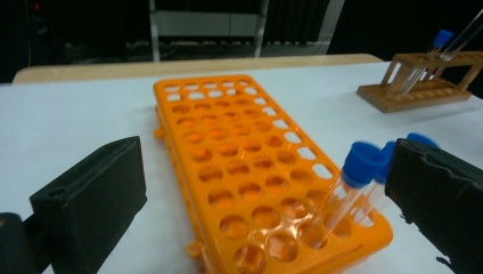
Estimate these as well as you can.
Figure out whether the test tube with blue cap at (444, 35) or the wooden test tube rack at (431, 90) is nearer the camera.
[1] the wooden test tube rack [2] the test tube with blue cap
[2]
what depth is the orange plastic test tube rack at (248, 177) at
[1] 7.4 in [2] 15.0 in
[1]
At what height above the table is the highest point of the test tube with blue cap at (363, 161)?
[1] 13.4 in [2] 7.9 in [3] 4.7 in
[3]
